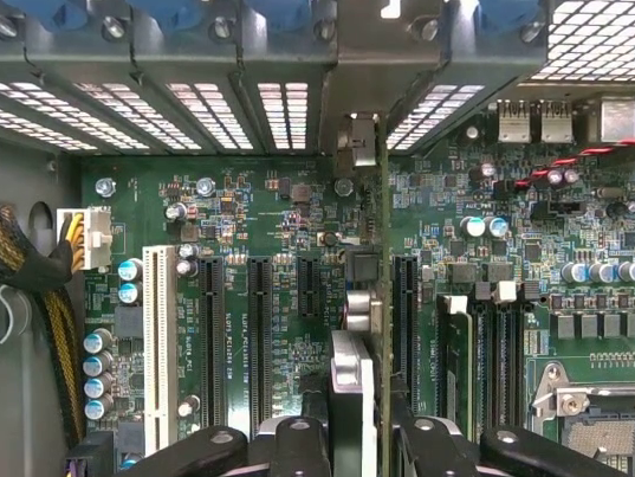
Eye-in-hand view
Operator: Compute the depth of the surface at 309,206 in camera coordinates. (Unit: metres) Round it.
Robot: 0.20
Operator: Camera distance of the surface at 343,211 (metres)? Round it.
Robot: 0.20
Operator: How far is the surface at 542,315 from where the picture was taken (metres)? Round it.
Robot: 0.20
